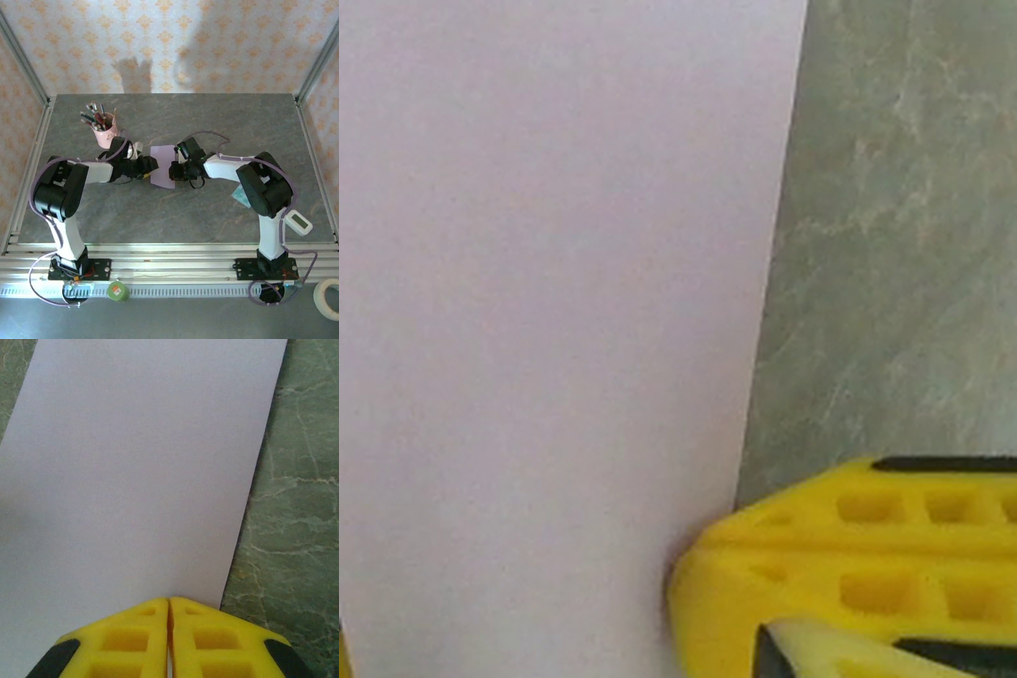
camera depth of point (870, 164) (millimeters) = 192
which nearer the sheet at (532, 193) vs point (735, 619) = sheet at (532, 193)
sensor-to-point (911, 157) distance (millimeters) = 209
point (776, 198) camera range (millimeters) = 164
point (935, 642) z-depth (millimeters) = 130
point (966, 97) depth value (millimeters) = 229
point (568, 427) depth (from camera) (millimeters) = 128
